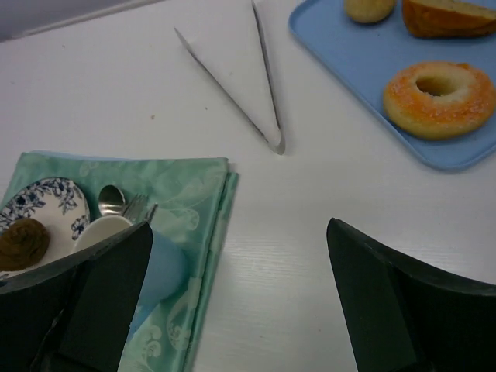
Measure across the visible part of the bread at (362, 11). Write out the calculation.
Physical size ≈ 5.2 cm
Edges: (345, 11), (390, 11)
Size in the image = 390 − 345 = 45 px
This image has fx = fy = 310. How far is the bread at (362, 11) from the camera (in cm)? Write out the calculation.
Distance from the camera = focal length × physical size ÷ size in the image = 310 × 5.2 ÷ 45 = 35.8 cm
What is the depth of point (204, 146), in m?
0.40
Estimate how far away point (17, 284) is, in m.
0.08
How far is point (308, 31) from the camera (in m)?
0.41
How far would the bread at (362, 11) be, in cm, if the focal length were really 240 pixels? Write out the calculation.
Distance from the camera = focal length × physical size ÷ size in the image = 240 × 5.2 ÷ 45 = 27.7 cm
